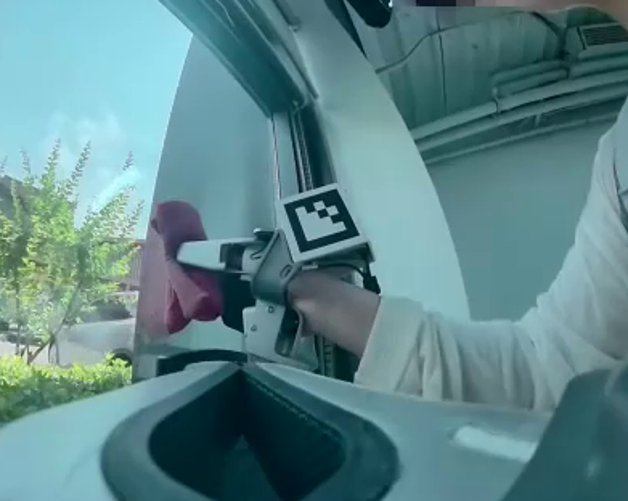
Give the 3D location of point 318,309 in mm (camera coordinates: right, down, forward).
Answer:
(5, 51, 213)

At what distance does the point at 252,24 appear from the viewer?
0.431 m

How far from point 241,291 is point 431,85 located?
91.99 inches

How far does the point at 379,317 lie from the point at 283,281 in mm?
92

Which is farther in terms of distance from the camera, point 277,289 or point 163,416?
point 277,289

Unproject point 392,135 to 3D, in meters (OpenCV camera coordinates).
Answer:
(0.218, -0.295, 0.622)

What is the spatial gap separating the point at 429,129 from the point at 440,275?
180.4cm

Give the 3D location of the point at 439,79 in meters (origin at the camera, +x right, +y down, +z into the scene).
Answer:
(1.101, -1.335, 1.743)

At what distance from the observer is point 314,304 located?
21.3 cm

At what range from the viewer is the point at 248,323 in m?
0.206

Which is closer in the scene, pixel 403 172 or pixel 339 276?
pixel 339 276

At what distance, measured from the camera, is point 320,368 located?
0.457 m

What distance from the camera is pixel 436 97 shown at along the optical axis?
6.259ft

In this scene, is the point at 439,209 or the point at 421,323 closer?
the point at 421,323

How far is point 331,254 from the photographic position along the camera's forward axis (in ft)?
0.666

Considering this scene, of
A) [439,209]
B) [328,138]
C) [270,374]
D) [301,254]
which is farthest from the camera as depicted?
[328,138]

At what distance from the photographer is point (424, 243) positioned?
532mm

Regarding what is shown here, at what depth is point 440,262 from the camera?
20.01 inches

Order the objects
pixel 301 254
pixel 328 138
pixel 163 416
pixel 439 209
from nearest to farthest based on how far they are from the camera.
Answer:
pixel 163 416 < pixel 301 254 < pixel 439 209 < pixel 328 138

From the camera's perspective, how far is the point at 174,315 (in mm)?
231

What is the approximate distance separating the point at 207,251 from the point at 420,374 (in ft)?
0.779

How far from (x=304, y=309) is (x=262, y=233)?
7.7 cm

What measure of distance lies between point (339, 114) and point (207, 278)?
0.679 meters
